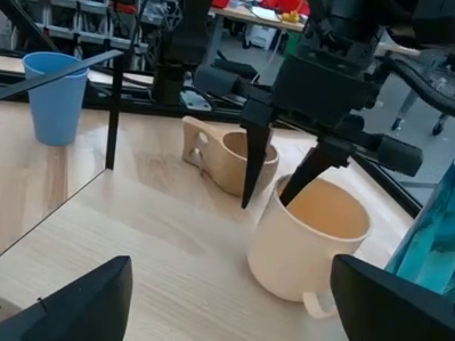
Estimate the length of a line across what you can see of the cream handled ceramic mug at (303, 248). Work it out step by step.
Physical size ≈ 11.4 cm
Endpoints: (282, 298), (333, 182)
Apparent size = √((333 − 282)² + (298 − 182)²) = 127 px
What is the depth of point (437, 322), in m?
0.065
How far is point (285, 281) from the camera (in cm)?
31.4
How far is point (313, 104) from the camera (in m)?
0.264
